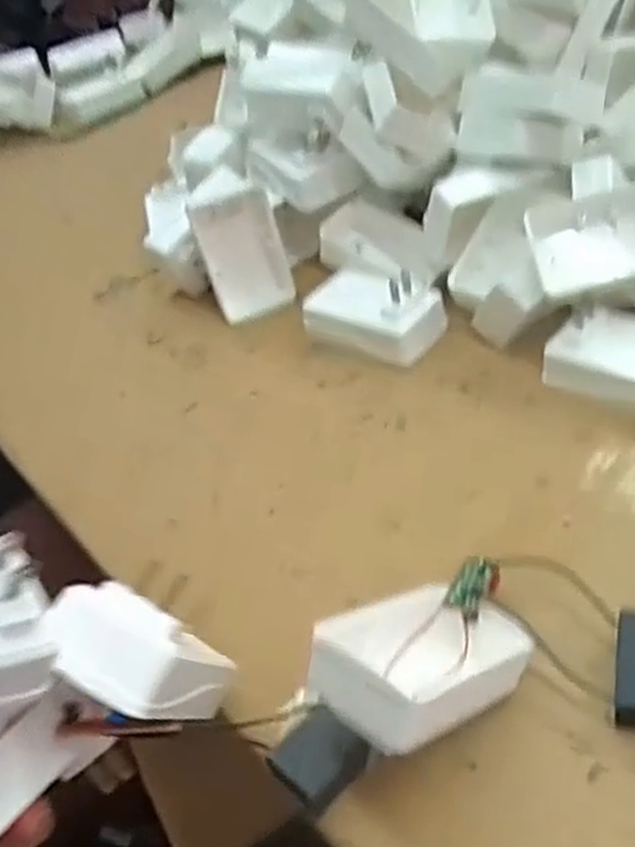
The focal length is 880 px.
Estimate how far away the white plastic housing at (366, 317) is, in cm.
57.7
